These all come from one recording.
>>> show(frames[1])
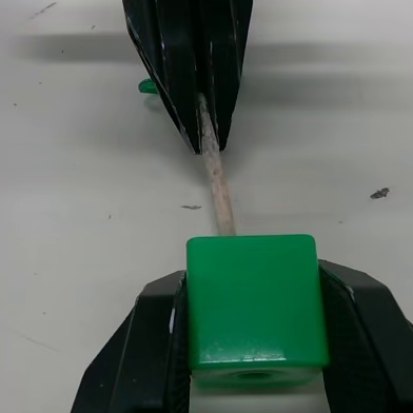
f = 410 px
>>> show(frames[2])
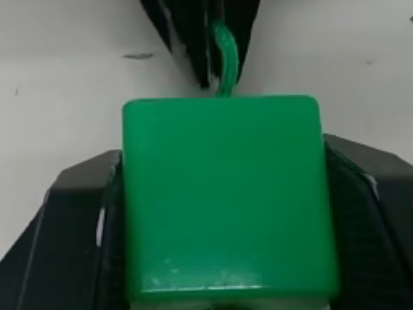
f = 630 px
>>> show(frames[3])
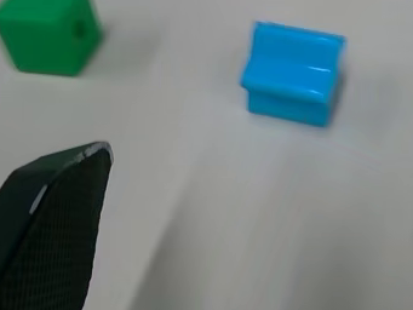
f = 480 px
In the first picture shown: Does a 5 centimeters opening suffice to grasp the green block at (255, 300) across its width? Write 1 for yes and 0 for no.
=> 1
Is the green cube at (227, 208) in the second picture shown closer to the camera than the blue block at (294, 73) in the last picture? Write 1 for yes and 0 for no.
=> 1
